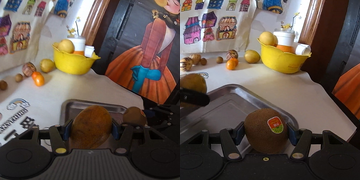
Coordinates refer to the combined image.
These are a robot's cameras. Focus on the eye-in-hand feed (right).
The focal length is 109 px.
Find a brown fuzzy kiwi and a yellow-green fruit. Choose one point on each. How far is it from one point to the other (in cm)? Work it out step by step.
Brown fuzzy kiwi: at (265, 131), depth: about 11.1 cm
Yellow-green fruit: at (252, 56), depth: about 40.1 cm
Offset across the image: about 20.3 cm
Depth offset = 40.1 - 11.1 = 29.0 cm
Total distance = sqrt(offset across the image^2 + depth offset^2) = sqrt(20.3^2 + 29.0^2) = 35.4 cm
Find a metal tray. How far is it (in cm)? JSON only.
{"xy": [229, 102], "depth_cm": 23.7}
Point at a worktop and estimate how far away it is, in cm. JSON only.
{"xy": [279, 88], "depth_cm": 32.5}
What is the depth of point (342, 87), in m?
0.505
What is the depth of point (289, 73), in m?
0.400
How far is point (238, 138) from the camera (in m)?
0.100
